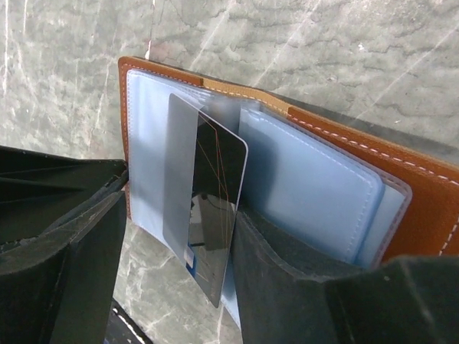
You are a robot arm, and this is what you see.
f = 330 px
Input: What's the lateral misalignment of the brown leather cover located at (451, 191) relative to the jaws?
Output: right 7.5 cm
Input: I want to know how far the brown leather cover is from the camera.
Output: 8.7 cm
